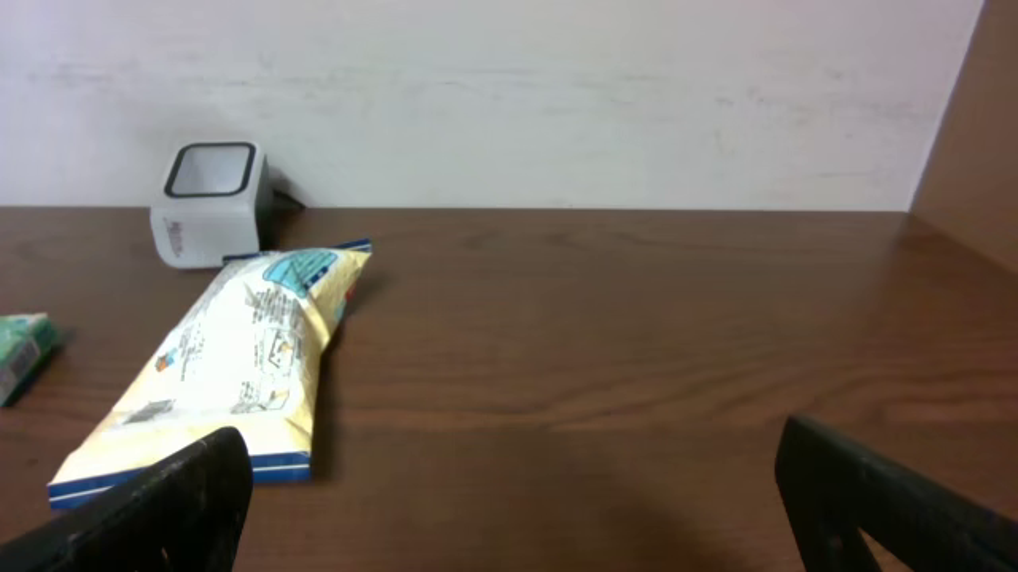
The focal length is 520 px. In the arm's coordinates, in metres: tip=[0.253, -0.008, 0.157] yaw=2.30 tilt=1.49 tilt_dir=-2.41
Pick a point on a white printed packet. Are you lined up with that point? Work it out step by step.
White printed packet: at (228, 375)
Spot straight below the gripper: below the picture
Gap right in the picture ≈ -0.160 m
Gap up in the picture ≈ 0.170 m
Picture right, in the arm's axes = (cos(yaw), sin(yaw)) = (cos(2.30), sin(2.30)) = (-0.666, 0.746)
Picture up, in the arm's axes = (-sin(yaw), cos(yaw)) = (-0.746, -0.666)
Move = gap right * picture right + gap up * picture up = -0.160 * (-0.666, 0.746) + 0.170 * (-0.746, -0.666) = (-0.020, -0.233) m
Target = tip + move = (0.253, -0.008) + (-0.020, -0.233) = (0.233, -0.241) m
Length of the move = sqrt((-0.020)^2 + (-0.233)^2) = 0.234 m
Lined up (within 0.02 m)? 0.234 >= 0.02, so no
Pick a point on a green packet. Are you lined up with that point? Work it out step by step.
Green packet: at (26, 331)
Spot straight below the gripper: below the picture
Gap right in the picture ≈ -0.322 m
Gap up in the picture ≈ 0.218 m
Picture right, in the arm's axes = (cos(yaw), sin(yaw)) = (cos(2.30), sin(2.30)) = (-0.666, 0.746)
Picture up, in the arm's axes = (-sin(yaw), cos(yaw)) = (-0.746, -0.666)
Move = gap right * picture right + gap up * picture up = -0.322 * (-0.666, 0.746) + 0.218 * (-0.746, -0.666) = (0.052, -0.385) m
Target = tip + move = (0.253, -0.008) + (0.052, -0.385) = (0.305, -0.393) m
Length of the move = sqrt(0.052^2 + (-0.385)^2) = 0.388 m
Lined up (within 0.02 m)? 0.388 >= 0.02, so no
